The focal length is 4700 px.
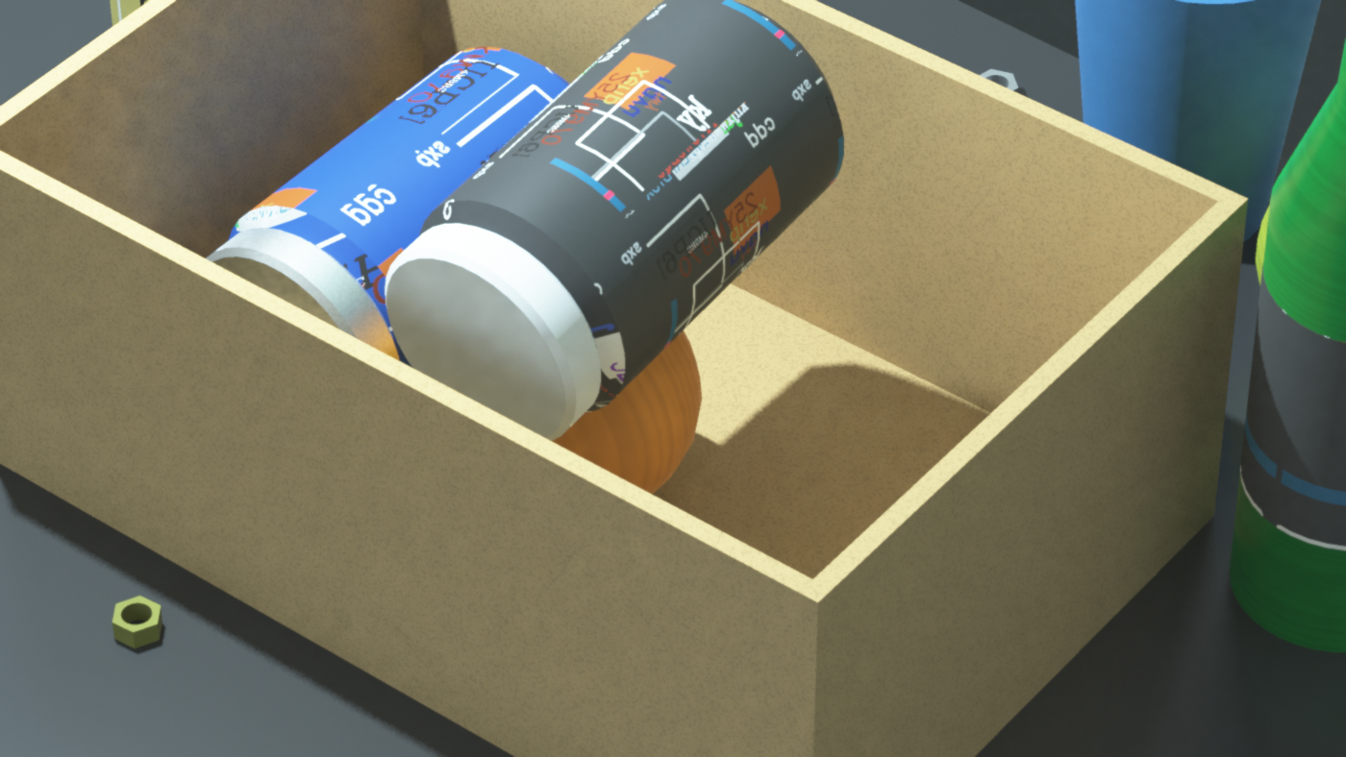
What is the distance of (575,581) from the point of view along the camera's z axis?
123.4 centimetres

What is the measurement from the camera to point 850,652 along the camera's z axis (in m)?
1.202

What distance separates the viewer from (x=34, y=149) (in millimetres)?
1333

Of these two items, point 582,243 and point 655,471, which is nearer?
point 582,243

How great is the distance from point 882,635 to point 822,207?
21.8cm

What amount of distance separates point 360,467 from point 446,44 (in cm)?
23.8

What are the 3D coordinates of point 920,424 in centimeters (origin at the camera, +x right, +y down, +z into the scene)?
(7.4, 1.4, 139.6)

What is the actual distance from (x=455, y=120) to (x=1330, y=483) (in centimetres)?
28.2

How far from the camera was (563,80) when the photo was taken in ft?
4.609

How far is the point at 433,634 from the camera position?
1.291m

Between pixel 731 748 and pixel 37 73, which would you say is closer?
pixel 731 748

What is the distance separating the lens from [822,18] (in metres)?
1.352

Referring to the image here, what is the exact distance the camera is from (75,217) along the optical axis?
1.290 m

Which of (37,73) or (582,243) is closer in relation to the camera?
(582,243)

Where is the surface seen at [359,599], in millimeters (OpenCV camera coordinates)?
(-87, 62, 1305)

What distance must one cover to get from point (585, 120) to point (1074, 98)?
0.942 feet

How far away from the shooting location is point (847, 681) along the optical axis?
3.963ft

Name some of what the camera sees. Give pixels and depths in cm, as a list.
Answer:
- jar (617, 214): 125.7 cm
